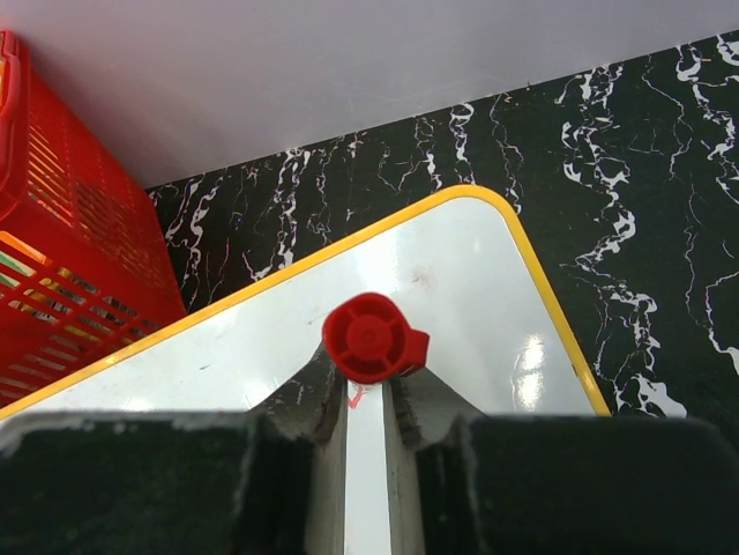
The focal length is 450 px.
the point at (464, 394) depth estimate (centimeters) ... 21.2
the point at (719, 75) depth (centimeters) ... 41.4
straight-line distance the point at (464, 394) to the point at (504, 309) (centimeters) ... 4.4
